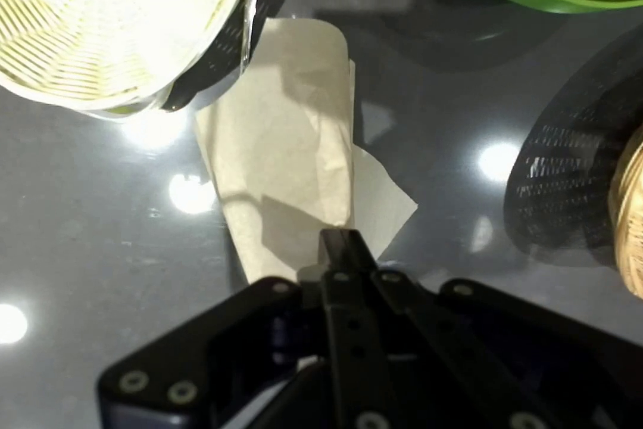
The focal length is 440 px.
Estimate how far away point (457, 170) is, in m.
0.352
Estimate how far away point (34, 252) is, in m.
0.353
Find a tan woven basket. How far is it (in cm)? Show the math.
Position in the image: (628, 185)
Edges: (626, 146), (626, 285)
Span in the image = 285 - 146 = 139 px
Real span ≈ 10.7 cm
Depth = focal length * real span / span in the image = 440 * 10.7 / 139 = 33.9 cm
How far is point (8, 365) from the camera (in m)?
0.379
